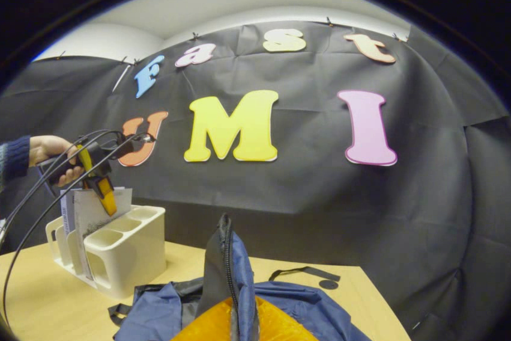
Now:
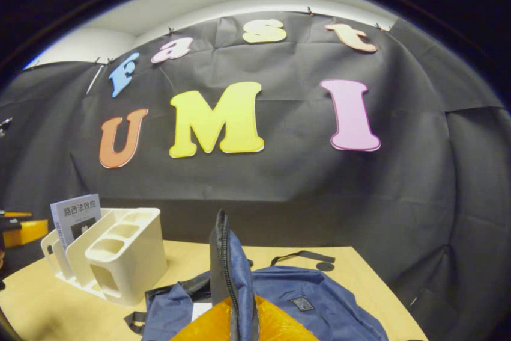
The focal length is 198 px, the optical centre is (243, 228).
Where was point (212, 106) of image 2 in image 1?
[229, 113]
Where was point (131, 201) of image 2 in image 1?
[142, 200]
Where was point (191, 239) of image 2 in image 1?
[193, 243]
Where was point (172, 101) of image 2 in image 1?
[191, 106]
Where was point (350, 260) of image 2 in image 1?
[355, 280]
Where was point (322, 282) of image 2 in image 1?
[318, 303]
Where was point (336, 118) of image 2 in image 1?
[352, 130]
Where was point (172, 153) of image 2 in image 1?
[187, 157]
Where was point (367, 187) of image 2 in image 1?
[381, 203]
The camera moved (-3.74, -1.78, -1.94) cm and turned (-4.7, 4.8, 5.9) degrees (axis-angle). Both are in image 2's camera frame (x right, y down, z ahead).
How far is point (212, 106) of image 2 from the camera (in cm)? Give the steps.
Match in image 1: (229, 113)
Lens distortion: too large to triangulate
Depth by eye ~ 60.2 cm
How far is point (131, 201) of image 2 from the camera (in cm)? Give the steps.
Match in image 1: (142, 200)
Lens distortion: too large to triangulate
Depth by eye ~ 75.5 cm
